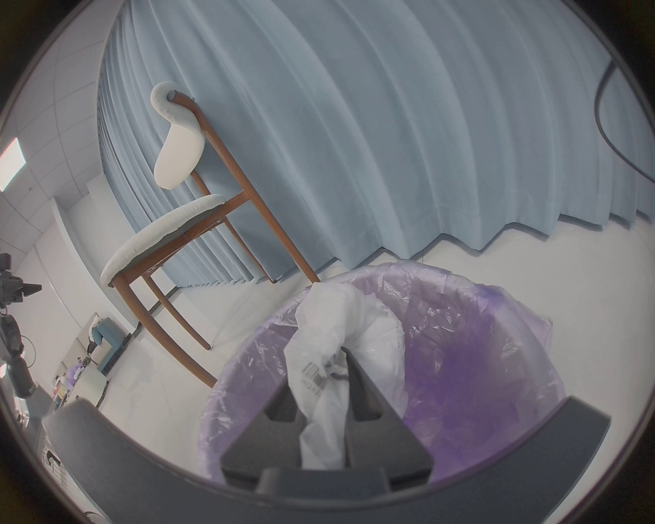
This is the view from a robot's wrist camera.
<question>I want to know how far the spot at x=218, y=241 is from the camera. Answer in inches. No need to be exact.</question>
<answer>Depth: 32 in.</answer>
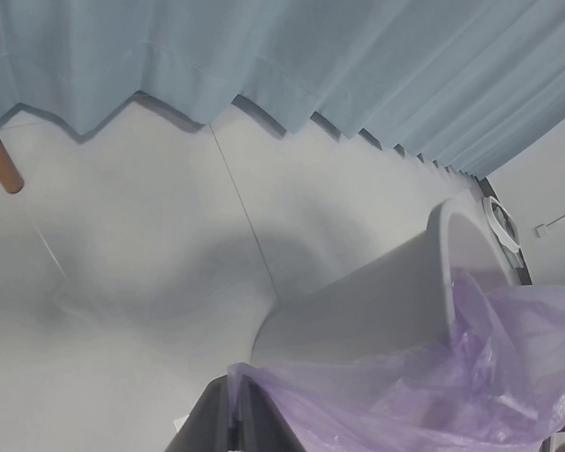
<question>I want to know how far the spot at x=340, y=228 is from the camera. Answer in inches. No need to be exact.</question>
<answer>Depth: 19 in.</answer>
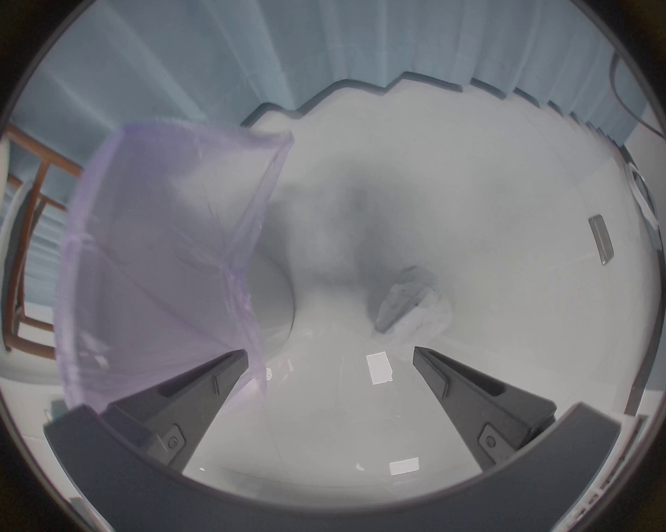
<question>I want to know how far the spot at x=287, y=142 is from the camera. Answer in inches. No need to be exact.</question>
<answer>Depth: 13 in.</answer>
